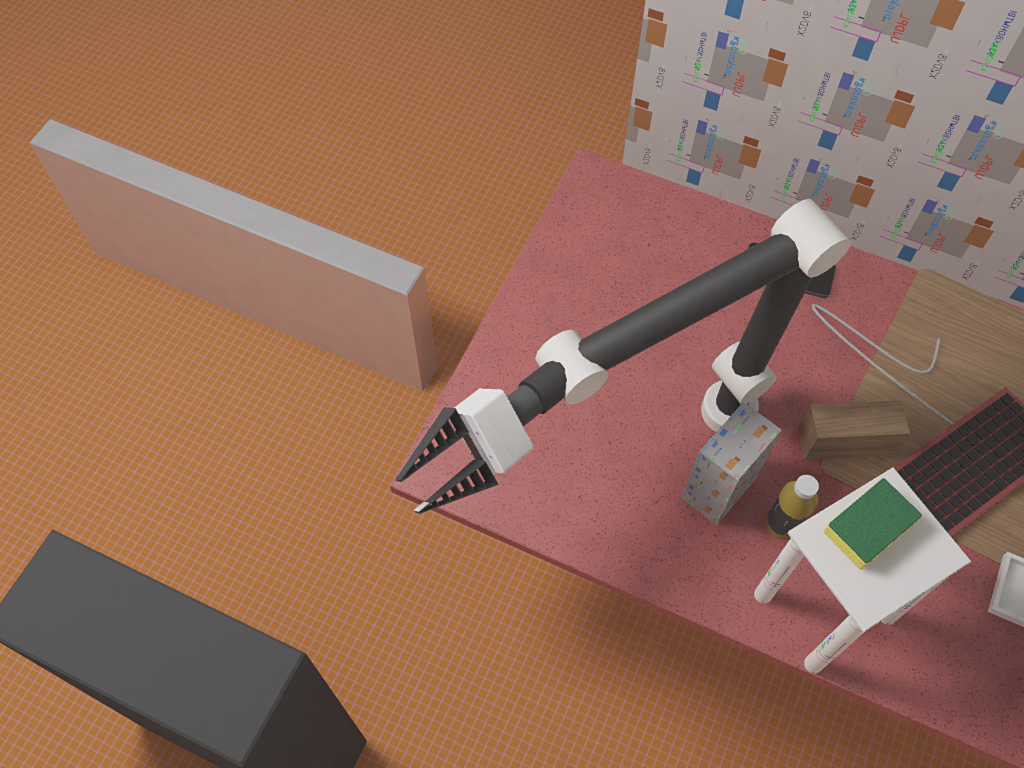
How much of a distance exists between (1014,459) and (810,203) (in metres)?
0.624

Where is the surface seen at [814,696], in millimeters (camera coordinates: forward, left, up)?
(2117, -601, -621)

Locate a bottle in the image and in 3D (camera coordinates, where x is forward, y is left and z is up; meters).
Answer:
[792,506], at (1.476, -0.389, -0.170)

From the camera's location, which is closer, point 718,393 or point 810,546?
point 810,546

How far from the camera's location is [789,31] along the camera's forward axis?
6.290 feet

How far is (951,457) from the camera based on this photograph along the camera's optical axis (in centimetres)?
161.3

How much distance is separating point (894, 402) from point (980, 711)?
445 millimetres

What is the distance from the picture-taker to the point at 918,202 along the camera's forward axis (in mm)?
2123

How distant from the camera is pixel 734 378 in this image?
1.529 m

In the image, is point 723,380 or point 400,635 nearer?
point 723,380

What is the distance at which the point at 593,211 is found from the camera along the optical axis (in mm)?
1851

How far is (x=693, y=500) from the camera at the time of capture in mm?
1577

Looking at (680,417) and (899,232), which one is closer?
(680,417)

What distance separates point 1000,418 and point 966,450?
83 millimetres

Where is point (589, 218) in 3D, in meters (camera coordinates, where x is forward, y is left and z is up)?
(1.844, -0.134, 0.287)

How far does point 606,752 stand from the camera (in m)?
2.067

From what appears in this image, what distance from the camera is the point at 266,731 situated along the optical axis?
1.419m

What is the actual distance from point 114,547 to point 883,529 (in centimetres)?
163.0
